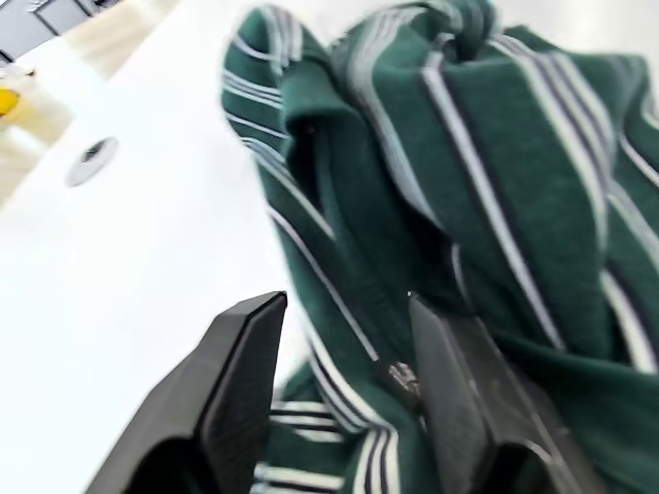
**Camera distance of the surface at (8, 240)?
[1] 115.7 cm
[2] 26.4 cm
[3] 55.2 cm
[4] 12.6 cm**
[2] 26.4 cm

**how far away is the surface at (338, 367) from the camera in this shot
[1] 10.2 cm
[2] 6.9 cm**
[1] 10.2 cm

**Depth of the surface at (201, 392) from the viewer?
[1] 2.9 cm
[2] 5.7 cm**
[2] 5.7 cm

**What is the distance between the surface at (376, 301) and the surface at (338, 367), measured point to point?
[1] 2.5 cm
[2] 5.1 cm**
[1] 2.5 cm

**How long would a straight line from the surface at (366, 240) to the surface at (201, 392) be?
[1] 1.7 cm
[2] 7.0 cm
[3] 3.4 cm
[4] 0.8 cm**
[2] 7.0 cm

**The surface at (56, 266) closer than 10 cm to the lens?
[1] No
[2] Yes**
[1] No

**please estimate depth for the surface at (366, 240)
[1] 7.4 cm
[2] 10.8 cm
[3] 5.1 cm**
[2] 10.8 cm

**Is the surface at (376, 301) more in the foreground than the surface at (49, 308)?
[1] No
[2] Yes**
[2] Yes

